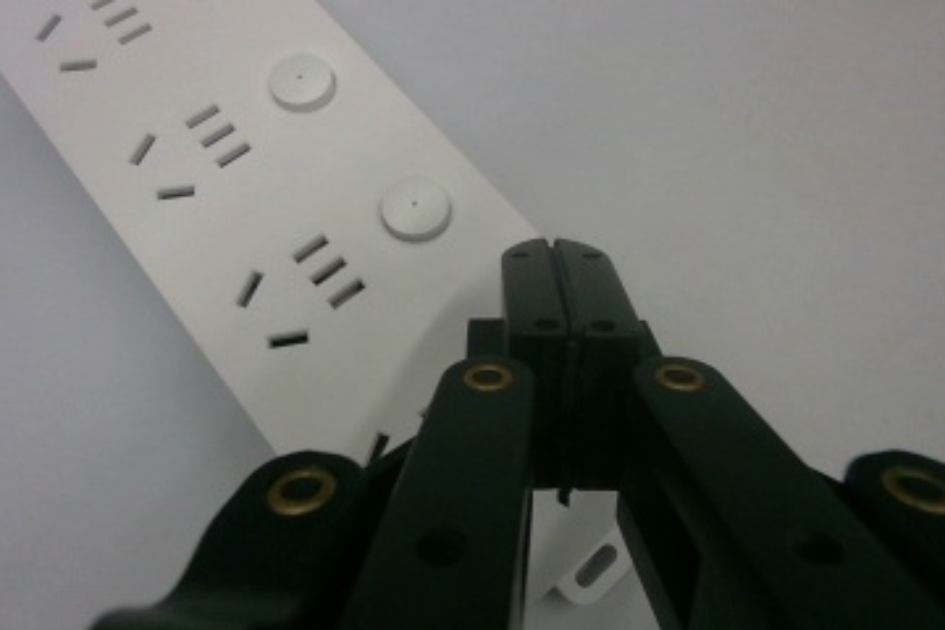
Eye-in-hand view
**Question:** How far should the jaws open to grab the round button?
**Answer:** 1.4 cm

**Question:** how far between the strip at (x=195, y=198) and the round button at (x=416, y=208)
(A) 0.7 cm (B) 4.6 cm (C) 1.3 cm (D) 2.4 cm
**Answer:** B

